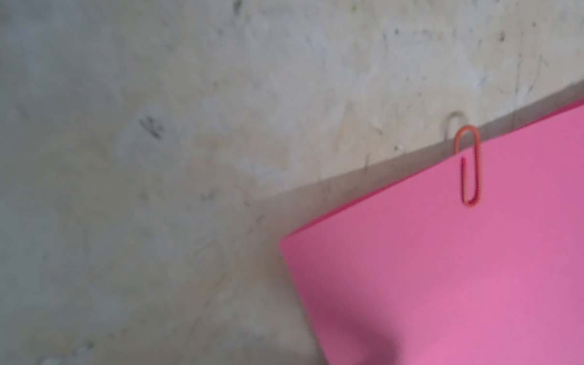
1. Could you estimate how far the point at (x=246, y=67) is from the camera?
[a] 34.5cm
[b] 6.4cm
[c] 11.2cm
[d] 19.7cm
[b] 6.4cm
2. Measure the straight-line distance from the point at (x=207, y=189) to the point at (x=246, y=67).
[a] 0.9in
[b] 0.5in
[a] 0.9in
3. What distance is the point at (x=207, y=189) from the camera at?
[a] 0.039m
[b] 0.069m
[b] 0.069m
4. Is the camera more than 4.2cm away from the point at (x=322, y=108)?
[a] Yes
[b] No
[a] Yes
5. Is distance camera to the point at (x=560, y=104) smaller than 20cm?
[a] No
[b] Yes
[b] Yes
